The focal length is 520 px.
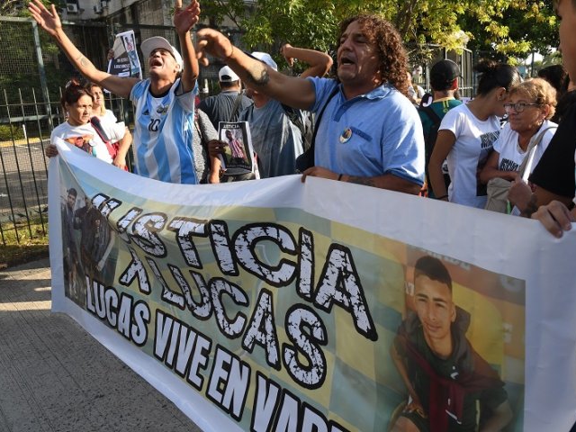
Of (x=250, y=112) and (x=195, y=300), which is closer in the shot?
(x=195, y=300)

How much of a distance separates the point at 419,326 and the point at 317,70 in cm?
251

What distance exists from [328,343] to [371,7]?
344 inches

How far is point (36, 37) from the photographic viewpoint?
271 inches

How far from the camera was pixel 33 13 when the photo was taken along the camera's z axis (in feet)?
12.7

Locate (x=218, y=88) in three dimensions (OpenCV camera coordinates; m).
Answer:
(-1.32, -2.41, 9.83)

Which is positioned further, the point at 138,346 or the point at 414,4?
the point at 414,4

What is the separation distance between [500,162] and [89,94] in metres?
3.38

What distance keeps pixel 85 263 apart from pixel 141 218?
0.86 m

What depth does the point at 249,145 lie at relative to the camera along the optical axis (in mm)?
3724

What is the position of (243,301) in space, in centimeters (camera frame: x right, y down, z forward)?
(-19, 37, 224)

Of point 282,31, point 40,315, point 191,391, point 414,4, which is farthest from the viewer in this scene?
point 414,4

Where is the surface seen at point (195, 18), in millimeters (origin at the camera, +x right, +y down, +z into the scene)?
(-490, -1050, 2763)

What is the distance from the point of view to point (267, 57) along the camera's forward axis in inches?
153

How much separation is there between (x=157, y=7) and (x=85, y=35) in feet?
66.6

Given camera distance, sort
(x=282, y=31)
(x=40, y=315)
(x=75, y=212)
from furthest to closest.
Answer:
(x=282, y=31), (x=40, y=315), (x=75, y=212)

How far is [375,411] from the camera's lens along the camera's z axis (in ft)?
5.71

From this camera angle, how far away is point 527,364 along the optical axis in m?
1.32

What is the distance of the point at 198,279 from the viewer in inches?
96.6

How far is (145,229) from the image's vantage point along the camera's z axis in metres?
2.71

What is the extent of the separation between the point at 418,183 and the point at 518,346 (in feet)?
3.39

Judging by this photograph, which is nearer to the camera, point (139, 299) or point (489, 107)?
point (139, 299)

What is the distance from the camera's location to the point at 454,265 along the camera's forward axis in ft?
4.79
